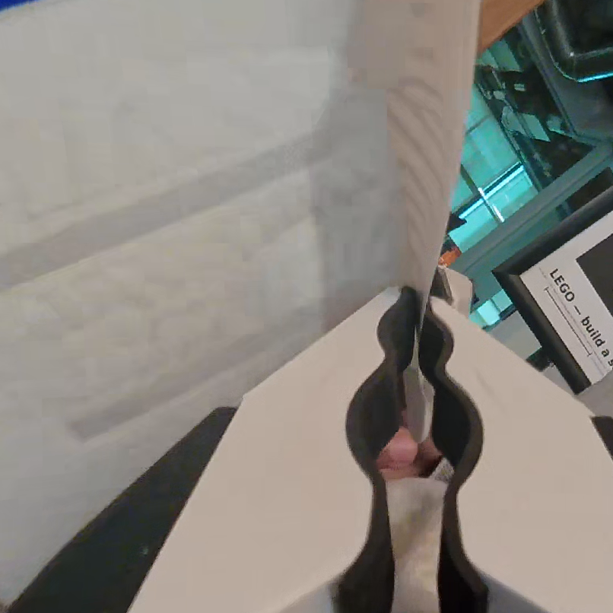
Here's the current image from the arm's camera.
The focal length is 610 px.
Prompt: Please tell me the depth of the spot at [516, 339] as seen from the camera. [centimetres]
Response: approximately 317.4 cm

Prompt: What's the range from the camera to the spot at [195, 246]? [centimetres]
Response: approximately 13.0 cm

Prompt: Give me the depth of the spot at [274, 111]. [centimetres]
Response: approximately 12.0 cm

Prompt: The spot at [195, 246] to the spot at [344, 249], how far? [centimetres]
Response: approximately 3.0 cm

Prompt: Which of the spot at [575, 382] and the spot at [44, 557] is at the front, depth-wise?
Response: the spot at [44, 557]

